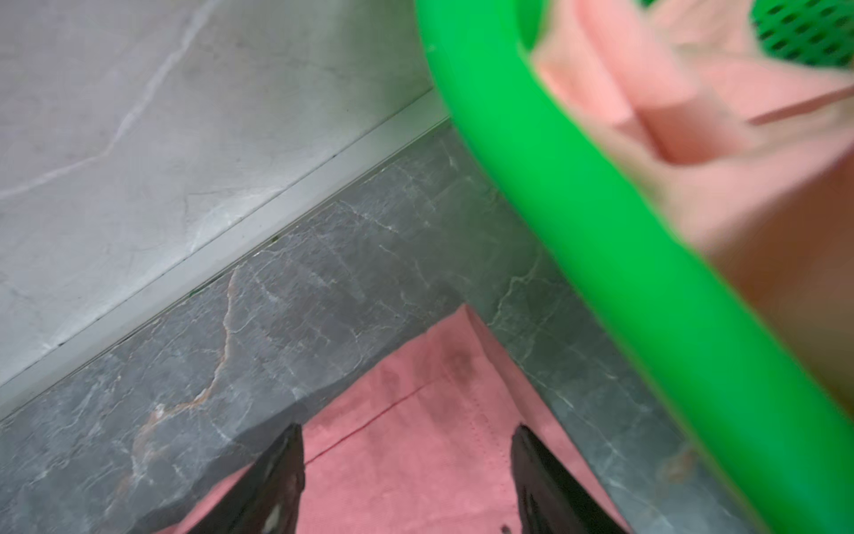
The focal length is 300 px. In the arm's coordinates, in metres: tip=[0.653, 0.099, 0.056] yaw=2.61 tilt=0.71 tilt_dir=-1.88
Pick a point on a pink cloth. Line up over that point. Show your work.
Pink cloth: at (407, 443)
Where the gripper would land: (422, 411)
Gap right in the picture ≈ -0.007 m
Gap up in the picture ≈ -0.012 m
Picture right, in the arm's axes = (cos(yaw), sin(yaw)) = (cos(2.61), sin(2.61)) = (-0.862, 0.507)
Picture up, in the arm's axes = (-sin(yaw), cos(yaw)) = (-0.507, -0.862)
Move = gap right * picture right + gap up * picture up = -0.007 * (-0.862, 0.507) + (-0.012) * (-0.507, -0.862) = (0.012, 0.007) m
New position = tip + move = (0.653, 0.099) + (0.012, 0.007) = (0.665, 0.106) m
Length of the move = sqrt(0.012^2 + 0.007^2) = 0.014 m
Lined up before the move (within 0.02 m)? 0.014 < 0.02, so yes
